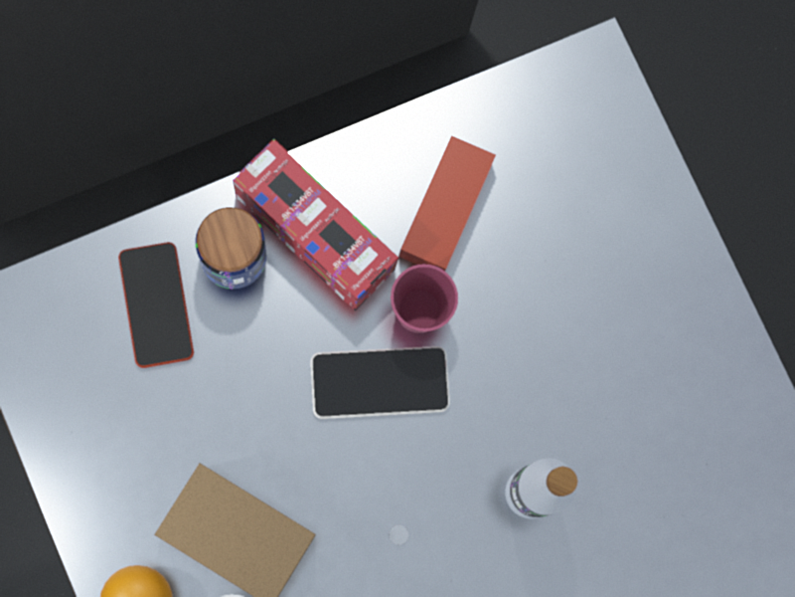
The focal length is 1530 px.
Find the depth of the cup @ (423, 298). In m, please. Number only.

1.8

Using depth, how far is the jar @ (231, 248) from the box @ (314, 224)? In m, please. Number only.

0.1

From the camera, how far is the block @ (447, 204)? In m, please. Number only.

1.8

